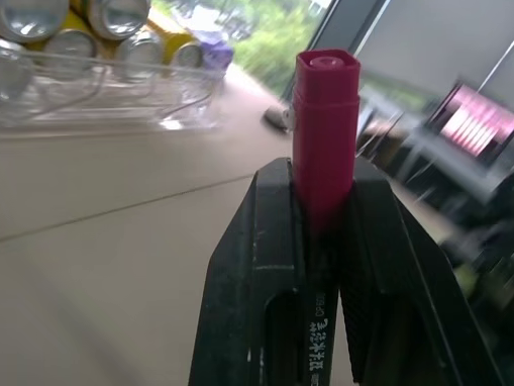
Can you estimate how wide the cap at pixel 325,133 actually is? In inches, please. 0.4 inches
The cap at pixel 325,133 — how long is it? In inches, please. 1.3 inches
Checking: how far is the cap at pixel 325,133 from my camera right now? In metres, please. 0.070 metres
